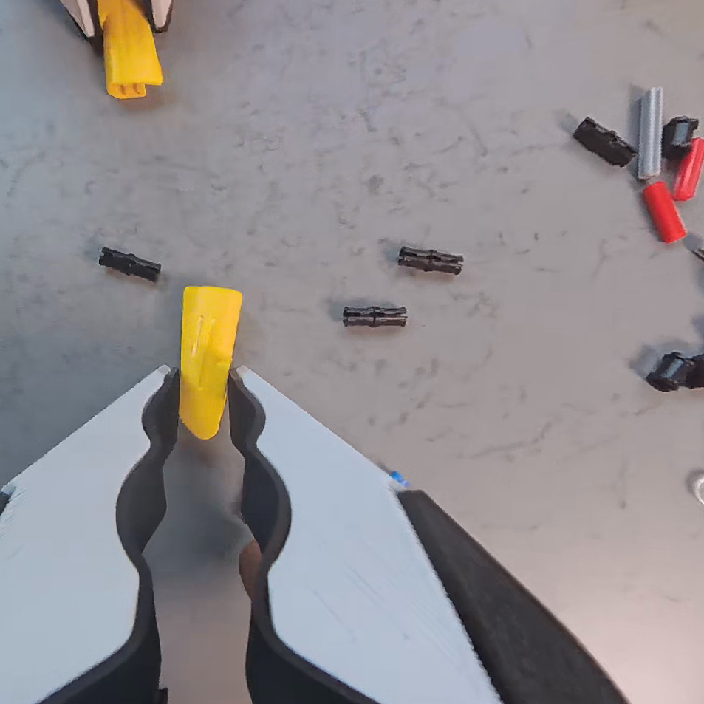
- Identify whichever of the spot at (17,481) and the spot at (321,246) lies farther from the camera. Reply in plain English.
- Probably the spot at (321,246).
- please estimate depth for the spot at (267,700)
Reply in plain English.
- I'd say 70 millimetres.
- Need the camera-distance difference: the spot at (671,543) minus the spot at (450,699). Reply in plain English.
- Roughly 109 millimetres farther from the camera.
